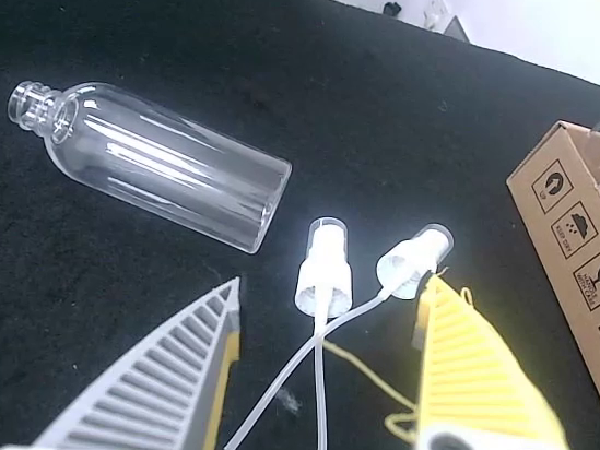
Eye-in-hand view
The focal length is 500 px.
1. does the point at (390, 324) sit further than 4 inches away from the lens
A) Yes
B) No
A) Yes
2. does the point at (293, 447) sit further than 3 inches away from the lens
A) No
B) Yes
B) Yes
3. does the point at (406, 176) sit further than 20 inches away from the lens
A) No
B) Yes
A) No
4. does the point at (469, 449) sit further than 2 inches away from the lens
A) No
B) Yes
B) Yes
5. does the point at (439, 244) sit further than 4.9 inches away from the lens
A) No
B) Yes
B) Yes
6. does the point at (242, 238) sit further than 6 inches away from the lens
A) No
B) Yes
B) Yes
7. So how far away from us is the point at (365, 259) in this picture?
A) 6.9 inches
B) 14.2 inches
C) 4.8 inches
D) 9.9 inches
D) 9.9 inches
